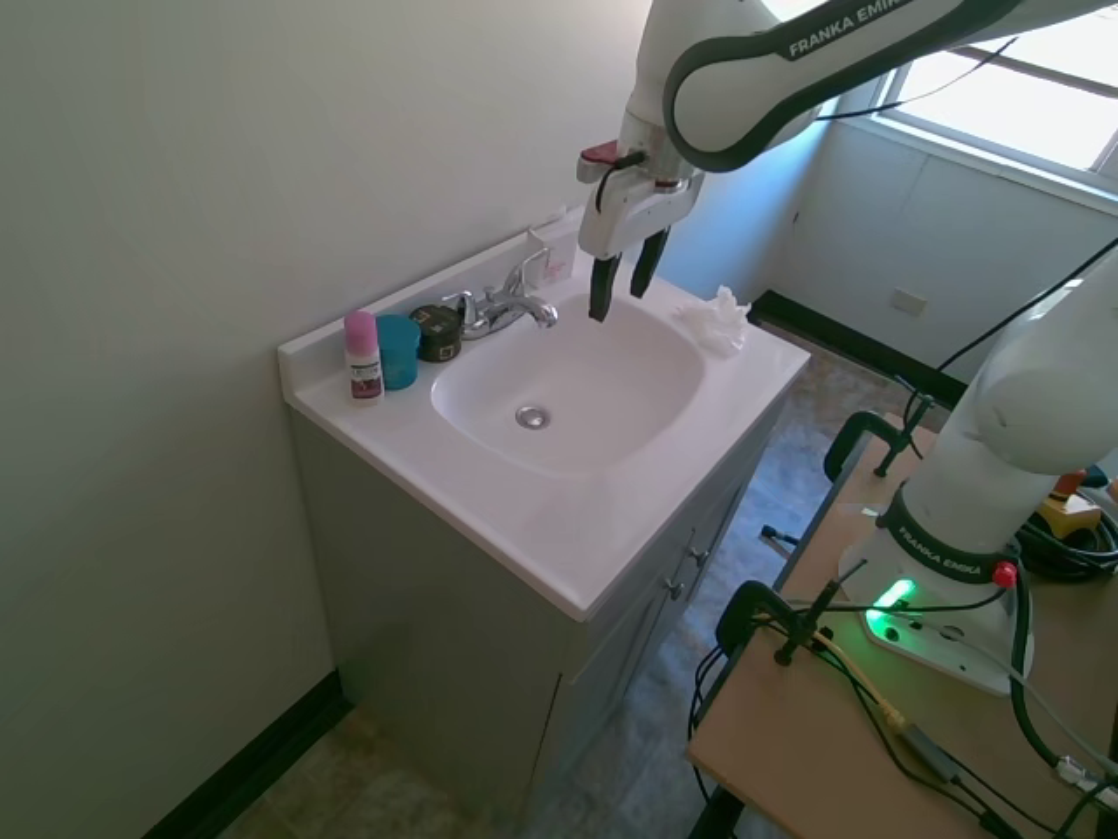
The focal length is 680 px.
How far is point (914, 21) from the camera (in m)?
0.461
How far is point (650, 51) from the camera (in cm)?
62.5
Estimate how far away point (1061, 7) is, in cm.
45.9
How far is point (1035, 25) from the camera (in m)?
0.478
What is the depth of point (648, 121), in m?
0.654
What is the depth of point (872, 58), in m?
0.479
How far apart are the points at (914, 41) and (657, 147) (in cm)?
24.6
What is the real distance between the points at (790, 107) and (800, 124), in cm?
9.4
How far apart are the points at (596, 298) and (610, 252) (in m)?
0.086
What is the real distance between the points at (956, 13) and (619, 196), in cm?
29.4
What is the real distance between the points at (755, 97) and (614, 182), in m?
0.170
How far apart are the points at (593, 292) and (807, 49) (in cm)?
33.7
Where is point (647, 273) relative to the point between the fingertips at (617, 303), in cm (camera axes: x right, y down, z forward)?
3.6, -3.7, 0.4
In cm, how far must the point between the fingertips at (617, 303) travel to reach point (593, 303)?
5.2
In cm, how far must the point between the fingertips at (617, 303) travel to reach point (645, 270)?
5.3
